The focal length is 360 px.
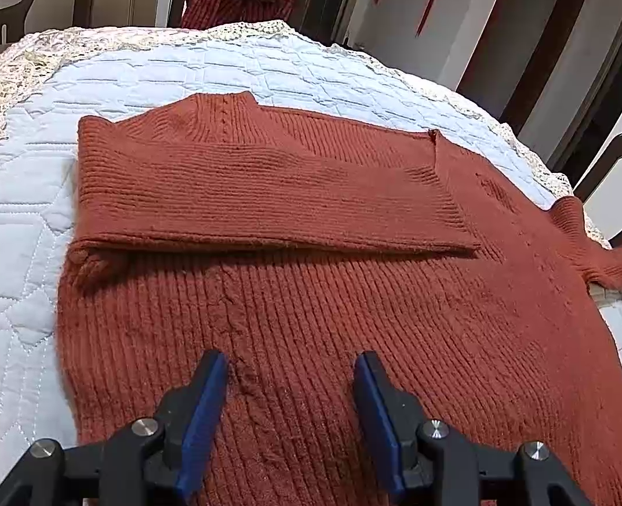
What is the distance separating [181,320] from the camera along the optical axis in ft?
0.385

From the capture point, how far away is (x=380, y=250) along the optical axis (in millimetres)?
177

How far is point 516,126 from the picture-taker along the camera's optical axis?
2561 millimetres

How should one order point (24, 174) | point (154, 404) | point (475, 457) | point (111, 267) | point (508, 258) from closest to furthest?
1. point (475, 457)
2. point (154, 404)
3. point (111, 267)
4. point (24, 174)
5. point (508, 258)

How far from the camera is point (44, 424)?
8.3 centimetres

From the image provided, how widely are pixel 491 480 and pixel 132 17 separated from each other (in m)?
1.125

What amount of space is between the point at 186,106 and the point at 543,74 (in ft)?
10.229

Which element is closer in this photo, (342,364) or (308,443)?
(308,443)

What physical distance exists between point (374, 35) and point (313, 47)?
286.7 centimetres

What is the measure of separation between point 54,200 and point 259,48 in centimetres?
36.0

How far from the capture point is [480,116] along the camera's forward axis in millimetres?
538

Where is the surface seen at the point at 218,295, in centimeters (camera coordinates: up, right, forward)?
(-1.6, -3.4, 12.9)

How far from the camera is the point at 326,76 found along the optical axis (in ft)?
1.247

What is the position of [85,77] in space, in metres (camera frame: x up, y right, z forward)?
(0.166, -0.204, 0.252)

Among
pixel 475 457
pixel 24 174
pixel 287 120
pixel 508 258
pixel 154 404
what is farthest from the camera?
pixel 287 120

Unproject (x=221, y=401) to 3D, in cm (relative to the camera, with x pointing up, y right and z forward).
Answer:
(-4.5, -2.7, 9.9)

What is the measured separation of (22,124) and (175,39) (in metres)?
0.268

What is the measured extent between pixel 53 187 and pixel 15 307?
78 mm

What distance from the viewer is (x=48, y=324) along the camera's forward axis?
0.107m

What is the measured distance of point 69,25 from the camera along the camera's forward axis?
48.1cm

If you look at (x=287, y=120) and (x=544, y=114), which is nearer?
(x=287, y=120)

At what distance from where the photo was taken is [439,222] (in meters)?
0.221

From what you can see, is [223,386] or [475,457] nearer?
[475,457]
